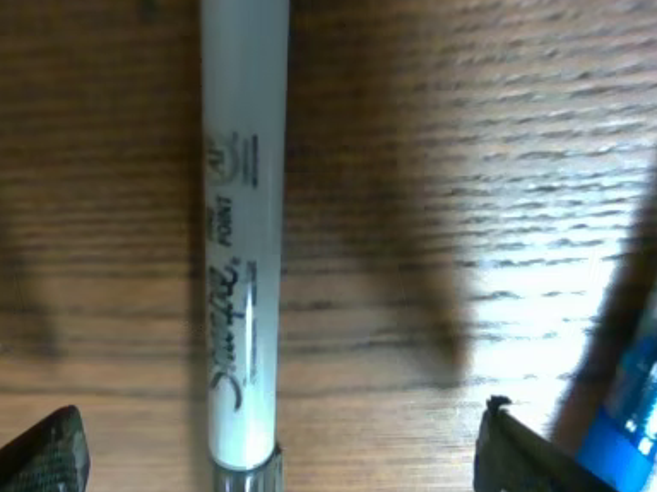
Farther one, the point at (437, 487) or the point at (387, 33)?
The point at (437, 487)
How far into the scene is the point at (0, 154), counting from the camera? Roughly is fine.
8 cm
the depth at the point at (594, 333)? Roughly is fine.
10 cm
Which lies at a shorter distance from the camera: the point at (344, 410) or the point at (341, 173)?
The point at (341, 173)
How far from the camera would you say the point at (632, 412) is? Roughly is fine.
10 cm
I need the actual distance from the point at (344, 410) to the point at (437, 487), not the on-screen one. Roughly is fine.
3 cm
